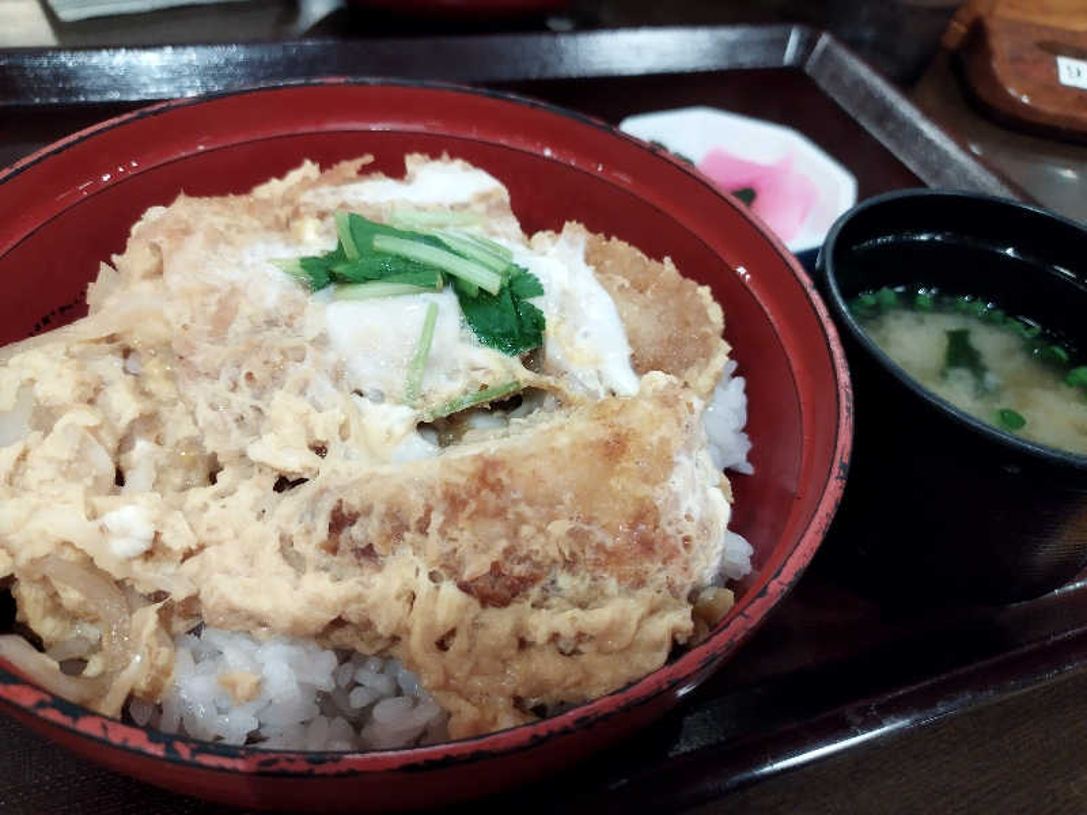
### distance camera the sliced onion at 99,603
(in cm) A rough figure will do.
20 centimeters.

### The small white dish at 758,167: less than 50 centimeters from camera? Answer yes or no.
Yes.

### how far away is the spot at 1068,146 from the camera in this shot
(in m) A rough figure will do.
0.44 meters.

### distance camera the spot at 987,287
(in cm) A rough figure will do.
29 centimeters.

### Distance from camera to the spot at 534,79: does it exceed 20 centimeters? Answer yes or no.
Yes.

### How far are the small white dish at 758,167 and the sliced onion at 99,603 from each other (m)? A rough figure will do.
0.26 meters.

